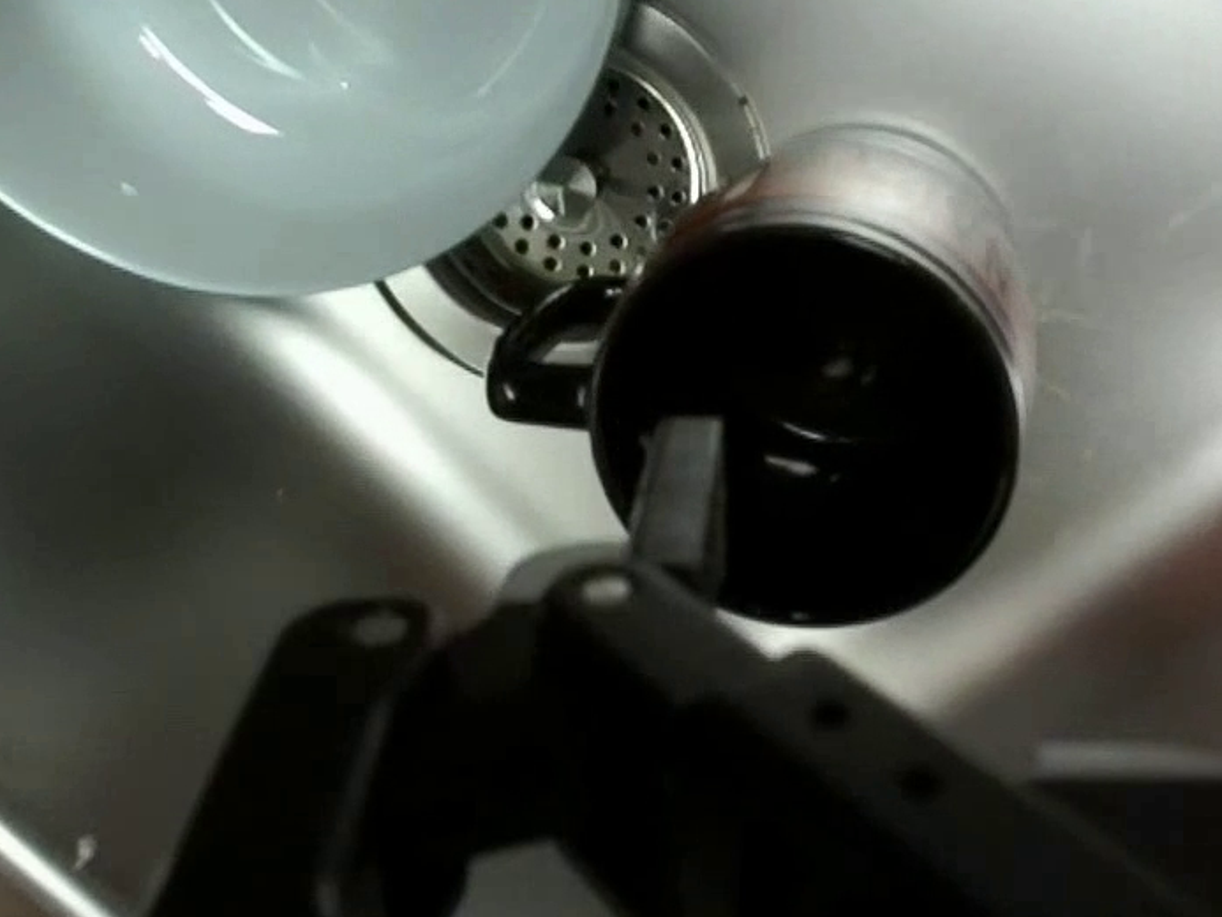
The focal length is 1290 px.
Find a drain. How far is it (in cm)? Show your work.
Position in the image: (667, 141)
Opposite edges: (449, 355), (717, 65)
Size in the image = √((717 − 449)² + (355 − 65)²) = 395 px
Real size ≈ 11.0 cm
Depth = focal length × real size ÷ size in the image = 1290 × 11.0 ÷ 395 = 35.9 cm
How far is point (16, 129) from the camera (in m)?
0.306
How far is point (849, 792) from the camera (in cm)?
8.4
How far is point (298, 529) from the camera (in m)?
0.350
